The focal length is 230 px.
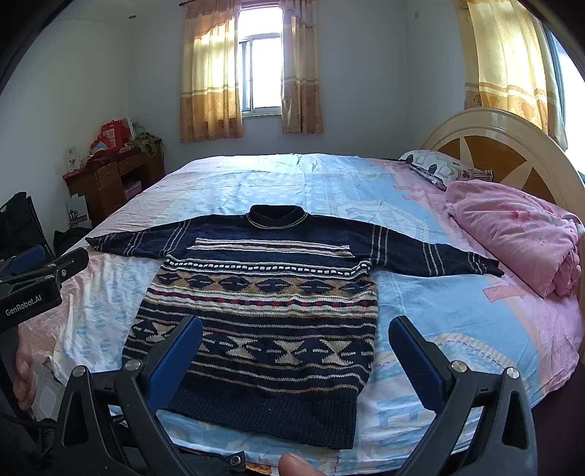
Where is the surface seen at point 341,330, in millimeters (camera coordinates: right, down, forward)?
(73, 121, 329)

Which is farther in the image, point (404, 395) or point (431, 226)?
point (431, 226)

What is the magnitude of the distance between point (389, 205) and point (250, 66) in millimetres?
2201

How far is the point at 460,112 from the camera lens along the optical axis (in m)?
0.965

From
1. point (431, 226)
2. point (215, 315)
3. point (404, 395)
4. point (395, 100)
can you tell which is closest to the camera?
point (404, 395)

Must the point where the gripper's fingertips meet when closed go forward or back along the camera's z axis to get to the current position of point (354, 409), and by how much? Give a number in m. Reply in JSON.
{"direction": "forward", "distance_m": 0.085}

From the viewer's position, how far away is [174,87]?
177.8cm

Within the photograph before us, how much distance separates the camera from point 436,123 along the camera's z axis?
4.330 ft

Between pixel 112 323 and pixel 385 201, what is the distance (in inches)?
35.30

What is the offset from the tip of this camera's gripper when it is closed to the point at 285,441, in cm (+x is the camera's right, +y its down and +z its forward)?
(-1.2, 18.9, 6.9)

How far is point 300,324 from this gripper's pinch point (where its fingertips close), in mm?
233

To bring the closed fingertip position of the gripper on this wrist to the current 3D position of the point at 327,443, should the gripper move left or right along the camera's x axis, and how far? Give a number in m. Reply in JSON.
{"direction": "right", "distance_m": 0.036}

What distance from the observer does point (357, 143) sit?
211.8 centimetres

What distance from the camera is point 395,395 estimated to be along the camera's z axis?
0.774 feet

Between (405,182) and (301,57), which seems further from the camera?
(301,57)

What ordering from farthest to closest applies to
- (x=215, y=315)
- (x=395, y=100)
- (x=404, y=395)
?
1. (x=395, y=100)
2. (x=215, y=315)
3. (x=404, y=395)

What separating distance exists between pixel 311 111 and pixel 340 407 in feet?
7.583

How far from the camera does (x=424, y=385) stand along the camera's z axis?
6.7 centimetres

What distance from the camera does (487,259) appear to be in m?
0.450

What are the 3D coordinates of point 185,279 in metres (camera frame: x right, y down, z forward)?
(-0.226, 0.056, 0.428)

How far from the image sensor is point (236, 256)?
496 millimetres

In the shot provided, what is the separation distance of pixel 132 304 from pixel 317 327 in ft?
1.243

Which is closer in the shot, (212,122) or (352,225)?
(352,225)

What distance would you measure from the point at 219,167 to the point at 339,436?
1351mm

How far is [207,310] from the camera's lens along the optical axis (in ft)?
1.212

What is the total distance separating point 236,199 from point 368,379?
72.5 cm

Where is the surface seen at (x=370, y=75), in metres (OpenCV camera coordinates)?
(0.780, -1.813, 1.690)
